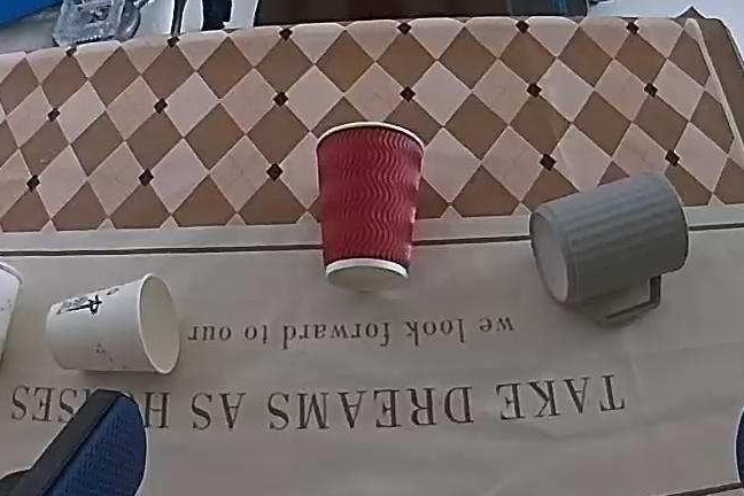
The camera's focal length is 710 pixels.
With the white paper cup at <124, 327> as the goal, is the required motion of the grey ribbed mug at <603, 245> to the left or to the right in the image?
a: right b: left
b
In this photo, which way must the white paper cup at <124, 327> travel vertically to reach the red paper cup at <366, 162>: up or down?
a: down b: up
b
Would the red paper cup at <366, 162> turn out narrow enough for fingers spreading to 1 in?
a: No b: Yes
a
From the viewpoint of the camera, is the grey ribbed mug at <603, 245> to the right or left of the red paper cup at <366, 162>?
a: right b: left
a
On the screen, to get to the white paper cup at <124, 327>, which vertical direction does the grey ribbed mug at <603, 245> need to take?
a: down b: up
a
